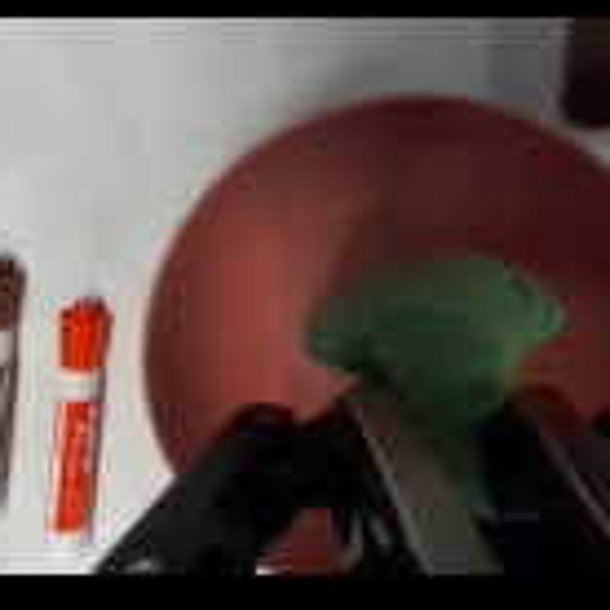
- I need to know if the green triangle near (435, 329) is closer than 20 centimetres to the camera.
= yes
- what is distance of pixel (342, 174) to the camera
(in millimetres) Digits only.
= 198
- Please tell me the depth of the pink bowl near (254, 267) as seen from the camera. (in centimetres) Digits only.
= 21
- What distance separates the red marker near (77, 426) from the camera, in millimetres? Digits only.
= 237
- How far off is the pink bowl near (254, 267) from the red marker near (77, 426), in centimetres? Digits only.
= 11
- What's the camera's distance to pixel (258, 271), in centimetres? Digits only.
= 22
